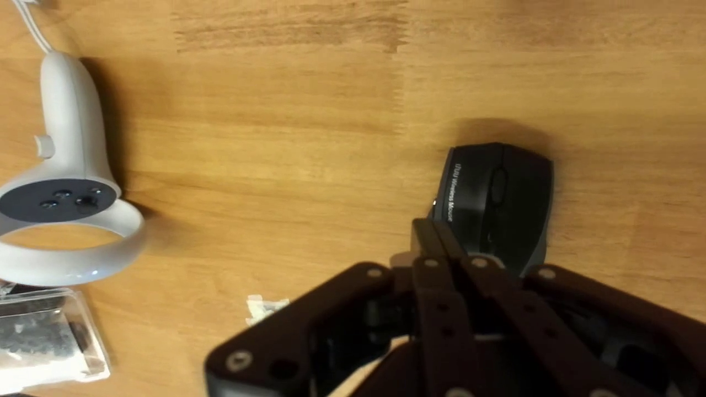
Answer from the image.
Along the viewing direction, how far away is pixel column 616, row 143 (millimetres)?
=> Roughly 209 mm
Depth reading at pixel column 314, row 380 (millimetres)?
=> Roughly 92 mm
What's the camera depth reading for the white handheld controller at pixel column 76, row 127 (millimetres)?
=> Roughly 246 mm
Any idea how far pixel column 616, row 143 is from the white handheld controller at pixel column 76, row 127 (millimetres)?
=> Roughly 306 mm
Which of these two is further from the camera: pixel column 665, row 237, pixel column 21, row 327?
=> Pixel column 21, row 327
